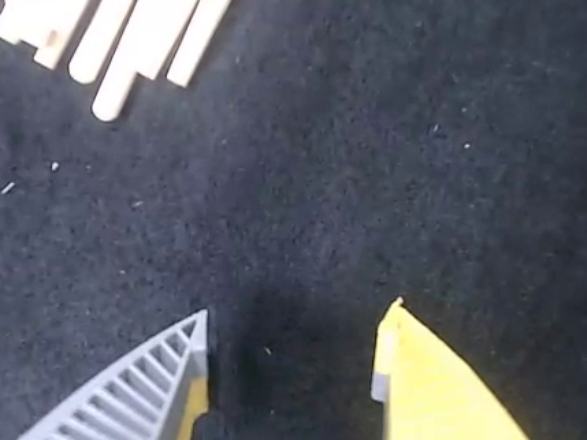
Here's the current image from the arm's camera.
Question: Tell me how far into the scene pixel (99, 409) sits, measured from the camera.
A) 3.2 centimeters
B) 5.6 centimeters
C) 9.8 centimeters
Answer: C

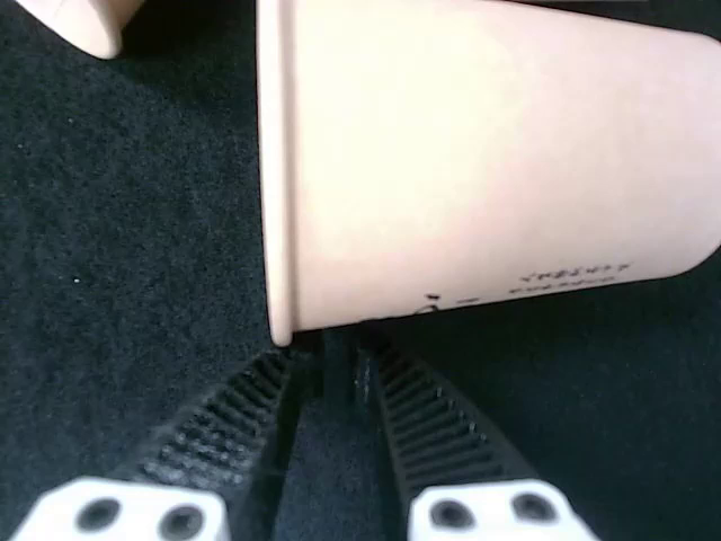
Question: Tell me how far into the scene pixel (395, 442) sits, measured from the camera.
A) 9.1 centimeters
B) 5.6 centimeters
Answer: A

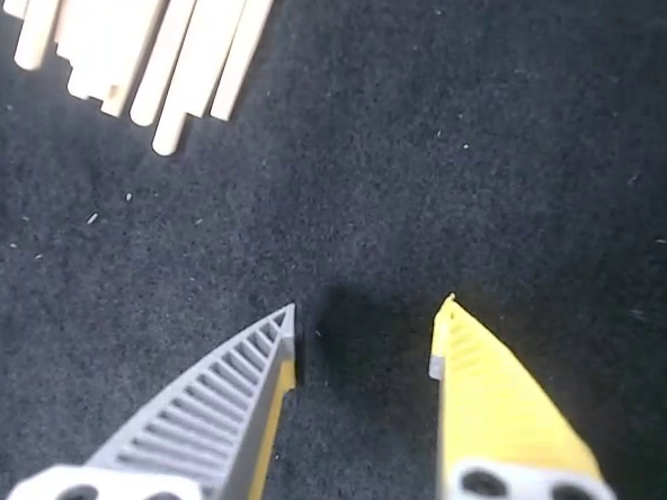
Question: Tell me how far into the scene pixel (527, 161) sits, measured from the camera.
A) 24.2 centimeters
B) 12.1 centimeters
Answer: B

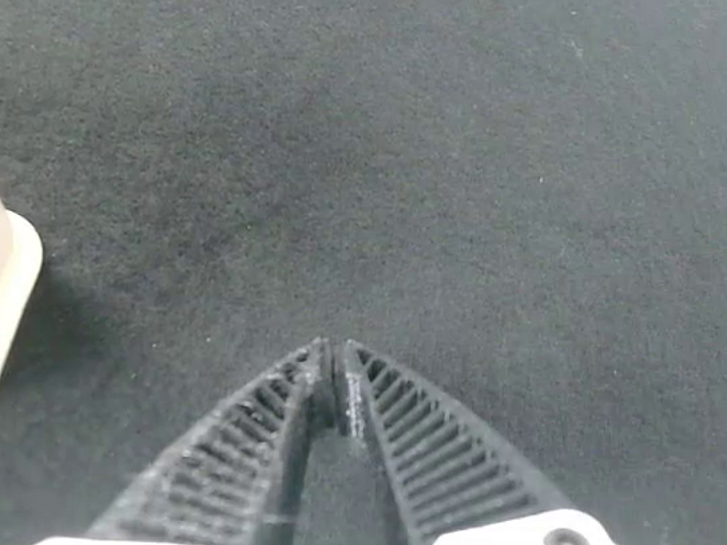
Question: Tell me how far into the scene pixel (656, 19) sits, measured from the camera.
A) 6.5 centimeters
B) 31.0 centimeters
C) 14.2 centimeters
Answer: B

